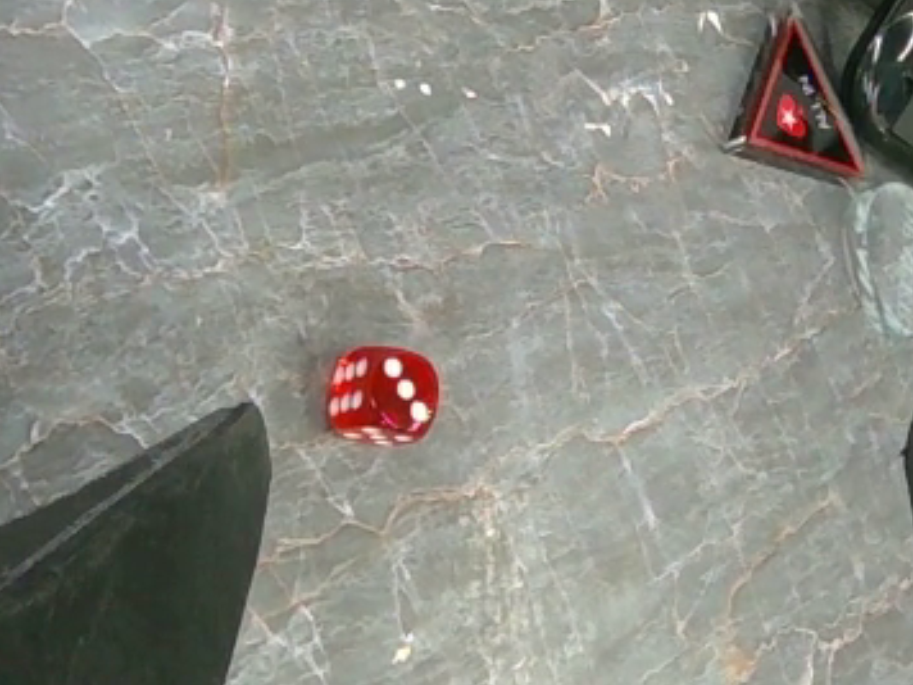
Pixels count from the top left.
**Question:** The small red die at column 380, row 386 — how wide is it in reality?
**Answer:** 23 millimetres.

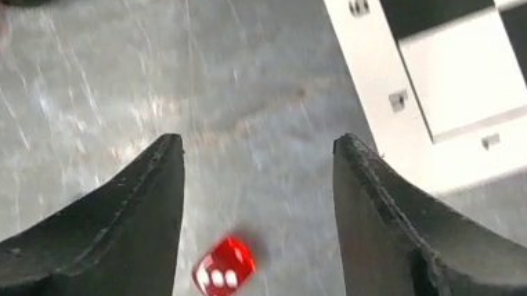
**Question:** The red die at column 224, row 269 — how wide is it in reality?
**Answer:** 23 millimetres.

